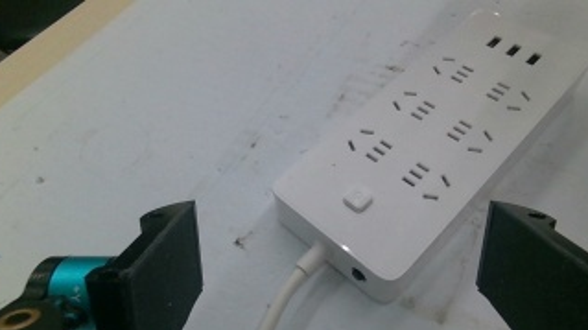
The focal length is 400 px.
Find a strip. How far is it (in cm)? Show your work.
Pixel: (428, 139)
Opposite edges: (380, 92), (489, 186)
Size in the image = sqrt((489 - 380)^2 + (186 - 92)^2) = 144 px
Physical size ≈ 8.8 cm
Distance = focal length * physical size / size in the image = 400 * 8.8 / 144 = 24.4 cm
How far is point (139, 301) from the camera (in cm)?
7.3
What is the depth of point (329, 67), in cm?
31.4
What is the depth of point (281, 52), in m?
0.33
